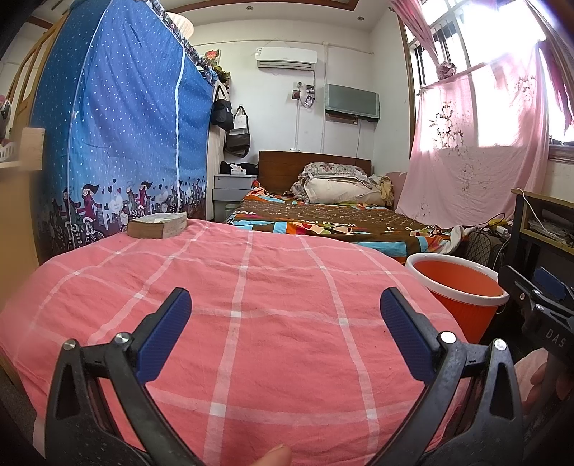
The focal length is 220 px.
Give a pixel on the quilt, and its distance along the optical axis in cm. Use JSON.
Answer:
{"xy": [251, 304], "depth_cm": 20.6}

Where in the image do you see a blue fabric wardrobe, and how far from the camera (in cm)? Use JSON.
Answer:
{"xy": [119, 136], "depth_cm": 65.6}

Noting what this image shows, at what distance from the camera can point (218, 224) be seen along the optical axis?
500 mm

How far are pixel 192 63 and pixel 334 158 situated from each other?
194.2 cm

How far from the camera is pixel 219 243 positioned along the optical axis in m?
0.38

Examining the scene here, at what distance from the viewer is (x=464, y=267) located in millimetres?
434

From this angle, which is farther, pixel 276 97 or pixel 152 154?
pixel 276 97

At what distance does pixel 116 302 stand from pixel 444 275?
0.68 m

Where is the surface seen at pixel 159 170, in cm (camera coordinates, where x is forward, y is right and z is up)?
(100.8, -65.3, 30.9)

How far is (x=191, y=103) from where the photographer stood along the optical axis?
129.0 cm

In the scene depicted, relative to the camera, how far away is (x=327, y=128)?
8.465 ft

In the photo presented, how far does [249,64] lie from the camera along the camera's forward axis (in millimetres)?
2354

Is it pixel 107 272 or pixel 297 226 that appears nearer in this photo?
pixel 107 272

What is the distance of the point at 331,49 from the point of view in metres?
2.29

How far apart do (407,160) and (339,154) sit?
38.85 inches

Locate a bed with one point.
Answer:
[323, 219]

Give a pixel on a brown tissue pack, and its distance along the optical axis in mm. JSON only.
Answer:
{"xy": [158, 224], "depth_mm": 365}

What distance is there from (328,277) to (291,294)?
0.206 feet

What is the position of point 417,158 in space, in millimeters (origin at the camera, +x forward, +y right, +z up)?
(1612, 1186, 615)

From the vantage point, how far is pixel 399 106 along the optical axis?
1.87 m

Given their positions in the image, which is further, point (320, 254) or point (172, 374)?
point (320, 254)
